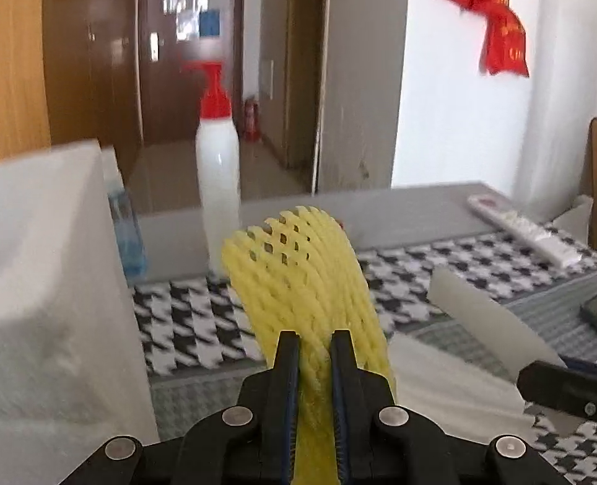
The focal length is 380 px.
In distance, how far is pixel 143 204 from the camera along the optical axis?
2.342 metres

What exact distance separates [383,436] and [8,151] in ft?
4.942

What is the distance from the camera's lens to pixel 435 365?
0.258 metres

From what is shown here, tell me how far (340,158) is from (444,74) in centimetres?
74.9

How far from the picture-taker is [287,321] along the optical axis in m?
0.128

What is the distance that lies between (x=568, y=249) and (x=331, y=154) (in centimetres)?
171.6

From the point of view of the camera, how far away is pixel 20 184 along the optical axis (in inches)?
7.29

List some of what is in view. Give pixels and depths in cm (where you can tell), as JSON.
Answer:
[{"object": "yellow foam net sleeve", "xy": [310, 284]}, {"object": "white sheet", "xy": [483, 314], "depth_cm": 16.2}]

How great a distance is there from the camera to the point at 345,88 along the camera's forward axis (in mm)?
1732

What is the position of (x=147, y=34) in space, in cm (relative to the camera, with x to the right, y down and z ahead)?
(-145.2, -195.9, 302.7)

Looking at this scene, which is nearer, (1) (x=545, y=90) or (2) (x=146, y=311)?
(2) (x=146, y=311)

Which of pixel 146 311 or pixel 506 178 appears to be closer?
pixel 146 311

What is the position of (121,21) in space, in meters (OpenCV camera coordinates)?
(-1.336, -1.644, 2.278)

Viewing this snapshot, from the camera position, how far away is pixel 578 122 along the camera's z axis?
160.7 centimetres

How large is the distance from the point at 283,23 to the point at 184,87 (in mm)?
1314

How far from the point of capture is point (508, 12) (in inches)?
44.33

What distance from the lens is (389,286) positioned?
1.170 ft

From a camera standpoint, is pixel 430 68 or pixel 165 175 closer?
pixel 430 68
